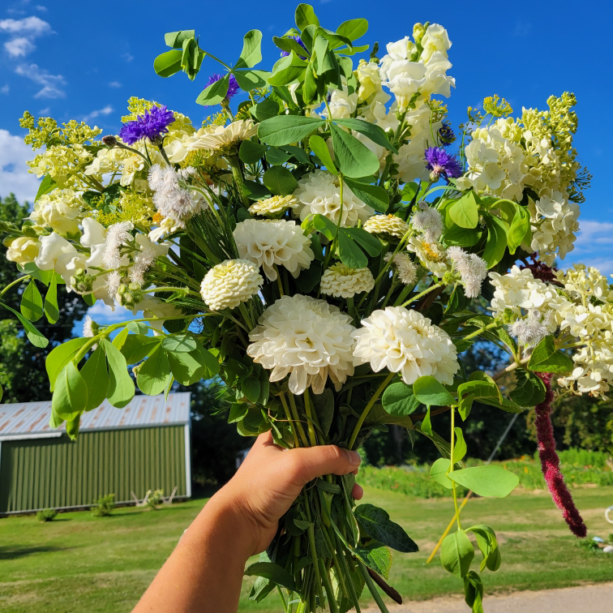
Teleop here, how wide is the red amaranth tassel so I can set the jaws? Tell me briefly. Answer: The breadth of the red amaranth tassel is about 0.7 in.
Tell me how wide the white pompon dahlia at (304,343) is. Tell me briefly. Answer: In reality, the white pompon dahlia at (304,343) is 3.6 in wide.
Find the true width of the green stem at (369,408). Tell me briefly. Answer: Edge to edge, the green stem at (369,408) spans 0.2 in.
